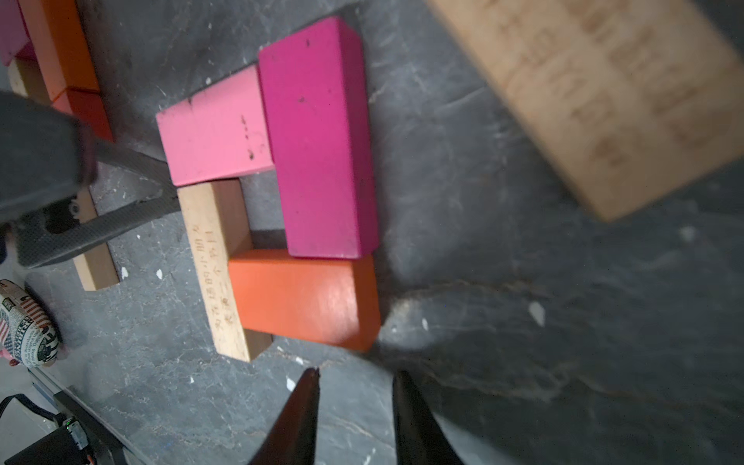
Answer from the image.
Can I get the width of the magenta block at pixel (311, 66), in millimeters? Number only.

31

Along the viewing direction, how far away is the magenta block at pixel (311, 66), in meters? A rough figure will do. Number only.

0.07

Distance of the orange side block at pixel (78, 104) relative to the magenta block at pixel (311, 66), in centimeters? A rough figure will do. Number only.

16

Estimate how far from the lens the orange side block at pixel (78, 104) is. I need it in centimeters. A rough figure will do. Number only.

14

